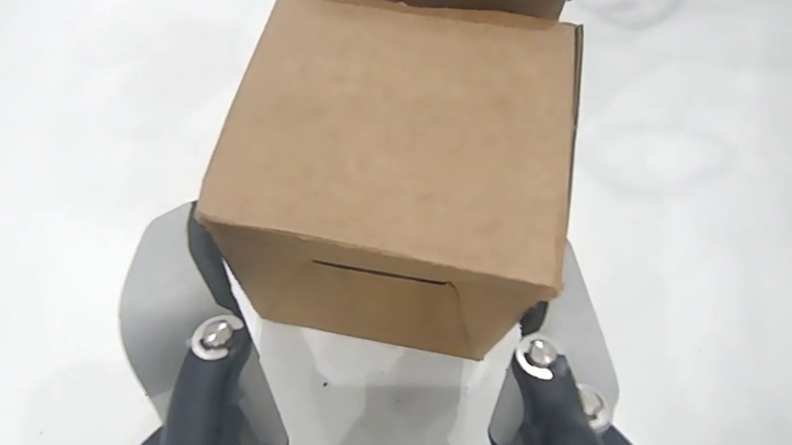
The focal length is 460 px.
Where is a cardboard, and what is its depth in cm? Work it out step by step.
Location: (387, 182)
Edges: (224, 124), (571, 180)
Size in the image = sqrt((571 - 224)**2 + (180 - 124)**2) = 351 px
Physical size ~ 7.7 cm
Distance = focal length * physical size / size in the image = 460 * 7.7 / 351 = 10.1 cm
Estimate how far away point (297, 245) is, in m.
0.095
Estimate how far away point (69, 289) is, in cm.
17.2
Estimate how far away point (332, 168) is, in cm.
9.7
